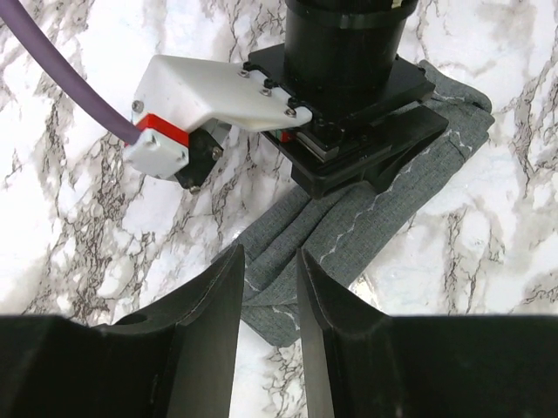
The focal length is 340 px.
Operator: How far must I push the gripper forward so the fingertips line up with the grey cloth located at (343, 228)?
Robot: 8 centimeters
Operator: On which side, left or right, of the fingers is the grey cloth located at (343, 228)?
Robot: right
